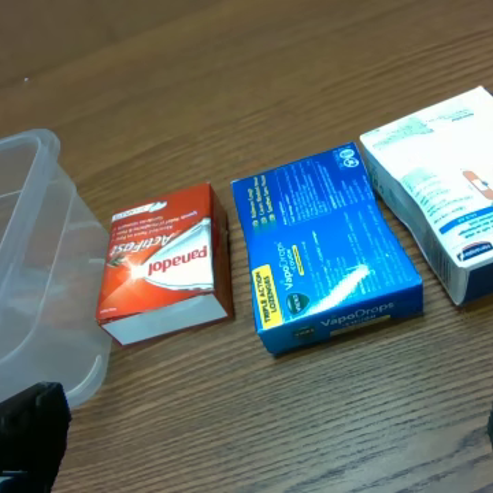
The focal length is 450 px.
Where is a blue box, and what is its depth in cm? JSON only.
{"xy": [321, 247], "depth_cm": 22.8}
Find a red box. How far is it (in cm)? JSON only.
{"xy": [165, 263], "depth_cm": 25.6}
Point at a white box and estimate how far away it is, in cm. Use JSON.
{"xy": [489, 185], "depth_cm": 21.4}
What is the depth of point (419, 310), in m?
0.22
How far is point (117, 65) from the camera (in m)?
0.51
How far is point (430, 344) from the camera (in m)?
0.21
